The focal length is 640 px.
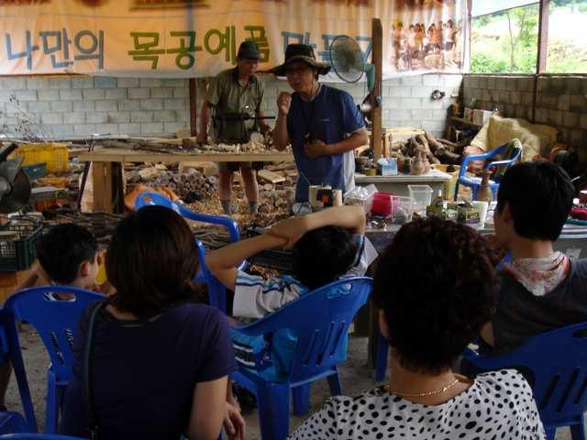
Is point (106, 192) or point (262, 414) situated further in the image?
point (106, 192)

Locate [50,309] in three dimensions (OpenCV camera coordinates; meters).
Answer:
(-0.87, 0.32, 2.27)

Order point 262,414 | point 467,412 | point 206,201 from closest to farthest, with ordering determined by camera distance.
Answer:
point 467,412, point 262,414, point 206,201

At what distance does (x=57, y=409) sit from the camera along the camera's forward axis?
98.5 inches

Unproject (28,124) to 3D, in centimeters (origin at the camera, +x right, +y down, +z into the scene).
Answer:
(-420, -152, 1010)

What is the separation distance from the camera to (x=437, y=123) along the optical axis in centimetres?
1101

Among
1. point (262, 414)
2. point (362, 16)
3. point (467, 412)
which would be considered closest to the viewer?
point (467, 412)

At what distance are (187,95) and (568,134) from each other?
5828 mm

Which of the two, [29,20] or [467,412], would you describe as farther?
[29,20]

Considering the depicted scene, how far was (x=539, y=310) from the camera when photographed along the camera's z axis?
6.54 feet

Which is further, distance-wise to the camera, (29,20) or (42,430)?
(29,20)

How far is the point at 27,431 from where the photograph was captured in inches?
79.0

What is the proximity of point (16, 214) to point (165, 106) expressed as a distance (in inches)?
223

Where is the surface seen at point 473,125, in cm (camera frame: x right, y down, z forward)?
(287, -151, 1013)

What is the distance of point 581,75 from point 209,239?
16.3ft

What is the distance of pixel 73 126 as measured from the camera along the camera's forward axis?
10.2 m

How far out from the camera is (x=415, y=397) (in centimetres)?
122

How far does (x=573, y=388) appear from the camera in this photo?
202cm

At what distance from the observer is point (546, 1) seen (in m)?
8.22

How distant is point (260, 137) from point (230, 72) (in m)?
0.71

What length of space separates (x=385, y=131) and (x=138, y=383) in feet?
28.8

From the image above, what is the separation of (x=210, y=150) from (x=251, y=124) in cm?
65

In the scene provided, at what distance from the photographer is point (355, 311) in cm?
239
